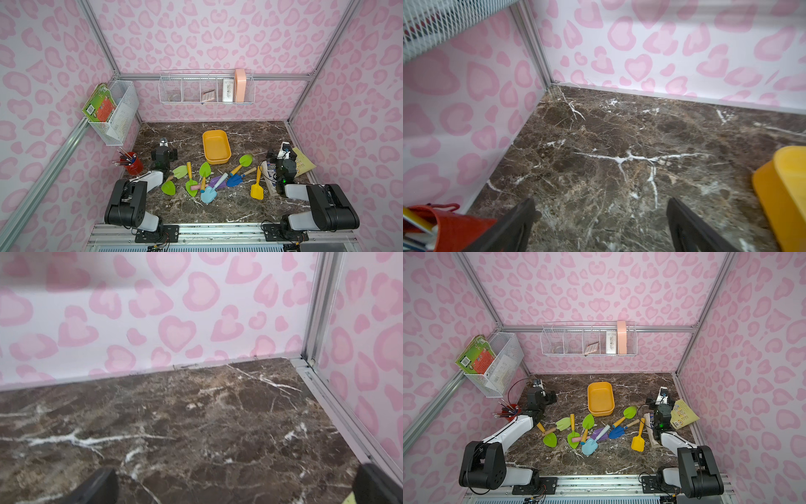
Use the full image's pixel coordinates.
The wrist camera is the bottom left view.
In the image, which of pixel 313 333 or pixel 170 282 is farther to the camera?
pixel 313 333

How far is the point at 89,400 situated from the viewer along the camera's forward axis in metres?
0.44

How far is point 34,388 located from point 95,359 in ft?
0.34

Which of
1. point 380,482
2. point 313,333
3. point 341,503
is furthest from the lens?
point 313,333

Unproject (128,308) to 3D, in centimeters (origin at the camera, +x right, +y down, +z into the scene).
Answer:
(-13.3, -12.2, 46.0)

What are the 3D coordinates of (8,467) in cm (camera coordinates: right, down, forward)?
(-23.7, 9.9, 35.6)

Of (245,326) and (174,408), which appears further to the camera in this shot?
(245,326)

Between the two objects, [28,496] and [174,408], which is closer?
[28,496]

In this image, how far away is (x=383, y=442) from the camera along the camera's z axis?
0.39 m

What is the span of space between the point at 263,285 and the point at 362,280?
17.8 cm

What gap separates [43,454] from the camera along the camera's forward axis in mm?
367

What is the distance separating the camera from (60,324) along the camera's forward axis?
463mm

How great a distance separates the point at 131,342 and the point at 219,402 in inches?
8.33

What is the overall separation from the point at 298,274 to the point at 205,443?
0.35m

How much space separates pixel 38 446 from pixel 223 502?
26.2 centimetres

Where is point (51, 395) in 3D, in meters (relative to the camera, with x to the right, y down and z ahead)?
(-0.250, 0.023, 0.457)

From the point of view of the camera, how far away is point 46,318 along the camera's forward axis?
1.486 feet

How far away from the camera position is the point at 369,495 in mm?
86

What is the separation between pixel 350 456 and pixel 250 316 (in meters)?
0.30

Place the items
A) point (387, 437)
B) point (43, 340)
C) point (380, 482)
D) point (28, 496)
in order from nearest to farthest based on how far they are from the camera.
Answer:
point (380, 482), point (28, 496), point (387, 437), point (43, 340)

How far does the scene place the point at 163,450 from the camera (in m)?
0.36

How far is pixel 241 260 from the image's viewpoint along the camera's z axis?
0.43 meters

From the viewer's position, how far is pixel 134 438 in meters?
0.38
